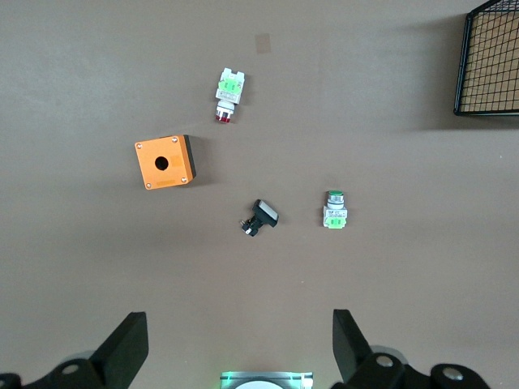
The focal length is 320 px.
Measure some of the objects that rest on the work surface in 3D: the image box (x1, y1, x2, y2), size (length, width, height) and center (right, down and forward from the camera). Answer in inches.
1. white push button with red tip: [216, 68, 245, 123]; [3.3, 1.5, 1.2]; [-2.0, -6.4, 20.6] in
2. orange control box: [135, 135, 196, 190]; [3.2, 3.0, 2.6]; [-5.9, -2.3, 20.9] in

